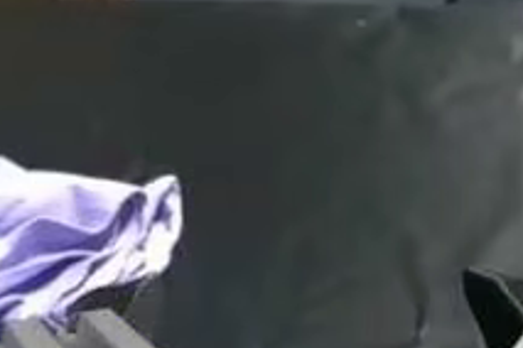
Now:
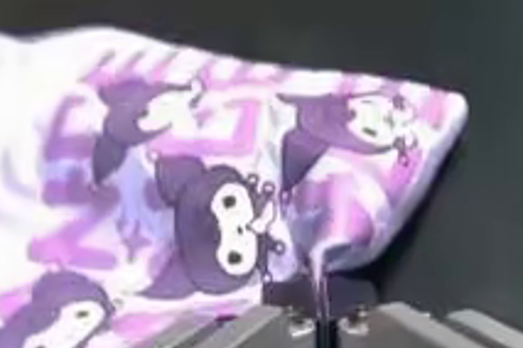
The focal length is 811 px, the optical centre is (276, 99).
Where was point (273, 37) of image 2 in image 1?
[112, 160]
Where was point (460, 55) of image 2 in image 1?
[251, 197]
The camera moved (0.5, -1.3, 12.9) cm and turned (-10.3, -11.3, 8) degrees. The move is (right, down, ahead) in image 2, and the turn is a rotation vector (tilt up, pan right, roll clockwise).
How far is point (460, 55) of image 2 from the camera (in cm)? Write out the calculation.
Same point in image 1: (251, 197)
Lens distortion: small
Without the rotation = (251, 197) rotated by (10.3, 11.3, -8) degrees = (416, 42)
Parallax in x = 416 − 460 = -44 px
Pixels from centre = 416 − 276 = 140 px
Depth = (focal length × move right − pixels from centre × move ahead) / parallax = (811 × 0.5 − 140 × 12.9) / (-44) = (405.5 − 1806) / (-44) = -1400.5 / (-44) = 31.8 cm
